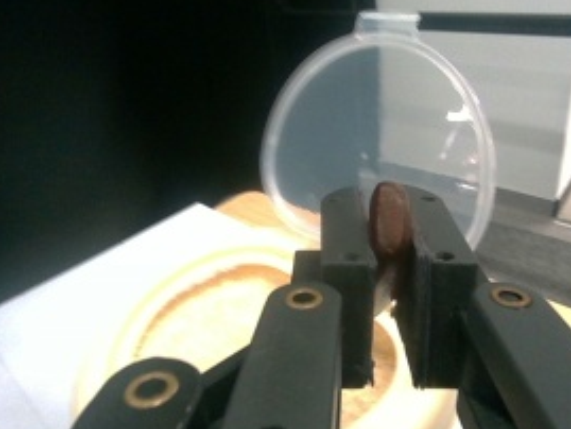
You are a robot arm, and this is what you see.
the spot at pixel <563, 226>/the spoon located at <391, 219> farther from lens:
the spot at pixel <563, 226>
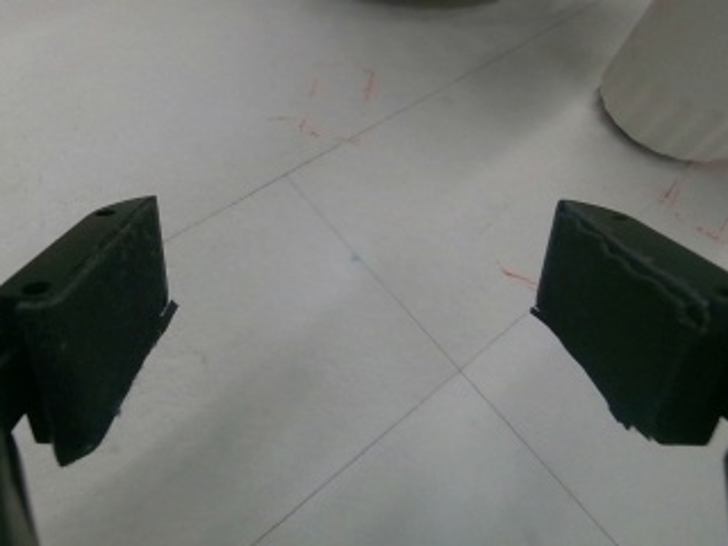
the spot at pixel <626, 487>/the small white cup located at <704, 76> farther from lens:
the small white cup located at <704, 76>
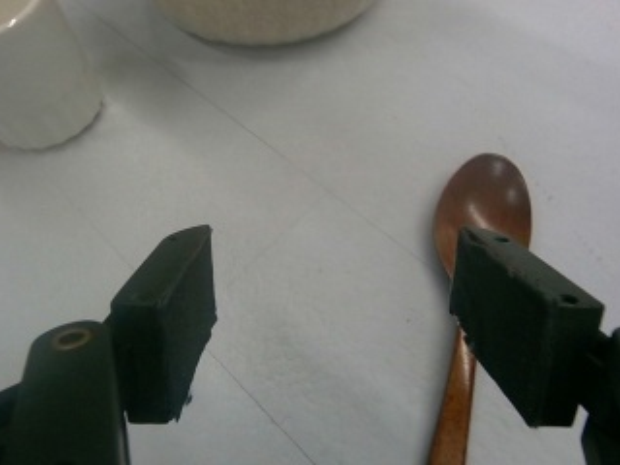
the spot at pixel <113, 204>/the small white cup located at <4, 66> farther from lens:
the spot at pixel <113, 204>
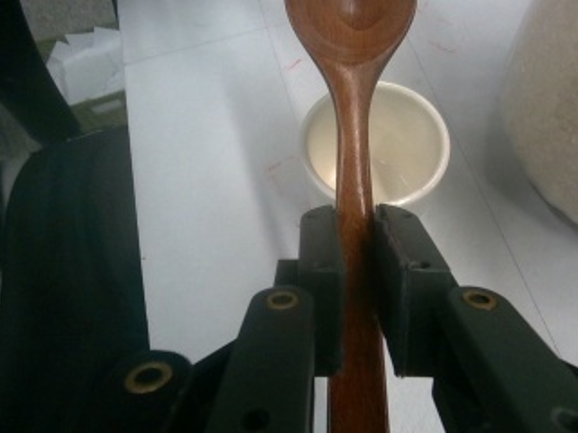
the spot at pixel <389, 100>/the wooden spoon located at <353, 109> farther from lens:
the spot at pixel <389, 100>
